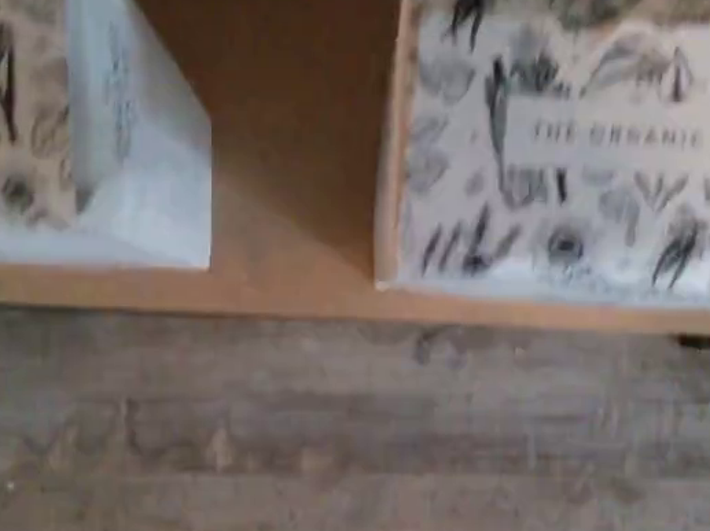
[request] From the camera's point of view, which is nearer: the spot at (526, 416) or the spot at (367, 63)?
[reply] spot at (367, 63)
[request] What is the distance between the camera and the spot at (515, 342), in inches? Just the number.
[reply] 17.0
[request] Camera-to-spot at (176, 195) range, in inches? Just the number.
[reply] 10.8
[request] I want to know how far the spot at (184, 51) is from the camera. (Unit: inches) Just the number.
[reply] 14.2
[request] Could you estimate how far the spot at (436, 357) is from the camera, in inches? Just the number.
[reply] 16.9
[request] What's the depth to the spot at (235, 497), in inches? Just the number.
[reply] 16.5
